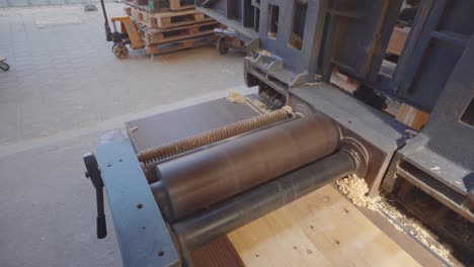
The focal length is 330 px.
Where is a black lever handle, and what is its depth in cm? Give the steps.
Position in the image: (98, 191)
Edges: (90, 153), (103, 238)
Span in pixels = √((103 - 90)² + (238 - 153)²) = 86 px
True span ≈ 21.0 cm
Distance from the camera = focal length · true span / span in pixels = 330 · 21.0 / 86 = 80.6 cm
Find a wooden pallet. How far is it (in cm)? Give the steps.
Position in the image: (167, 18)
Edges: (132, 17), (212, 19)
Span in pixels = √((212 - 132)² + (19 - 17)²) = 80 px
True span ≈ 80.7 cm
Distance from the camera = focal length · true span / span in pixels = 330 · 80.7 / 80 = 332.9 cm
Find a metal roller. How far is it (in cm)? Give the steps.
Position in the image: (243, 163)
Edges: (154, 193), (336, 126)
Span in pixels = √((336 - 154)² + (193 - 126)²) = 194 px
True span ≈ 50.5 cm
Distance from the camera = focal length · true span / span in pixels = 330 · 50.5 / 194 = 85.9 cm
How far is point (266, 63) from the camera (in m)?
1.28
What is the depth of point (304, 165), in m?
0.96
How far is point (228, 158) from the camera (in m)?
0.83
